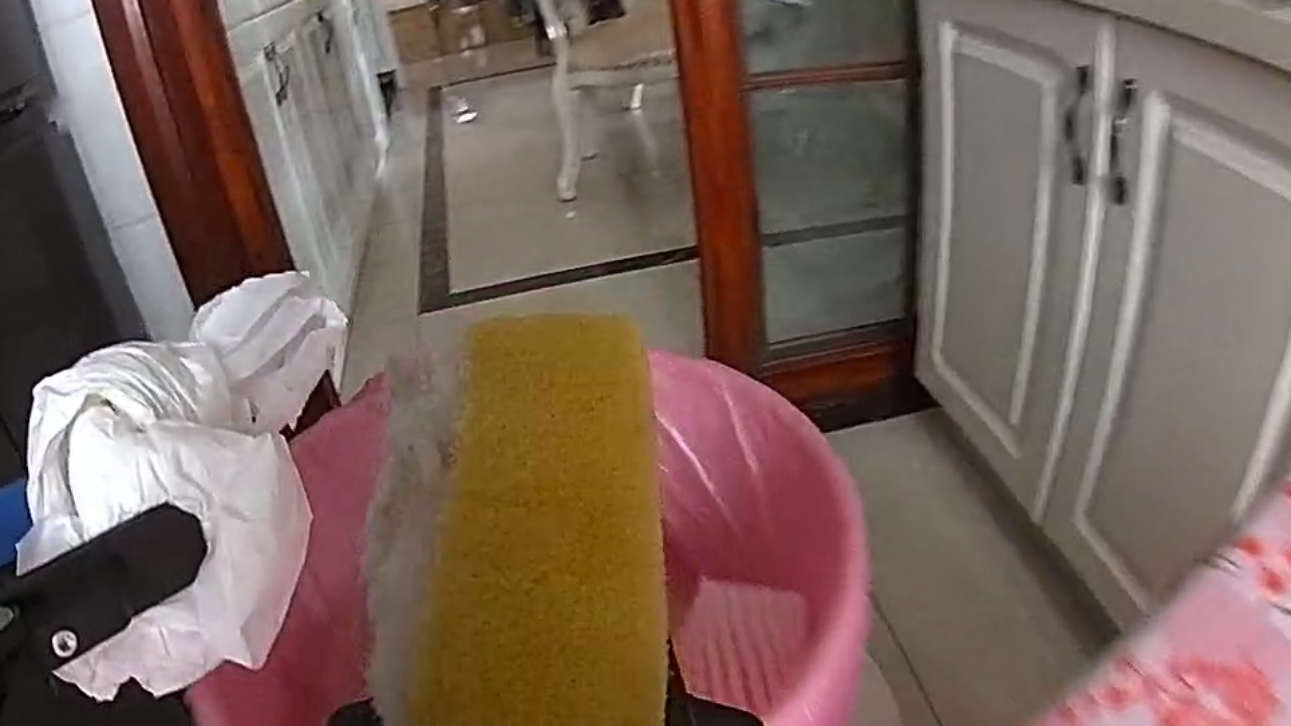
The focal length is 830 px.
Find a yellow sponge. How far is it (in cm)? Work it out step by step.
Position in the image: (537, 682)
Edge pixels: (432, 578), (663, 594)
Apparent size = √((663 − 432)² + (594 − 578)²) = 232 px
Physical size ≈ 2.3 cm
Distance from the camera = focal length × physical size ÷ apparent size = 830 × 2.3 ÷ 232 = 8.2 cm
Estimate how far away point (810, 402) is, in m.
1.37
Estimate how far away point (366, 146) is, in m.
2.66
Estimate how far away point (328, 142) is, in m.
1.98
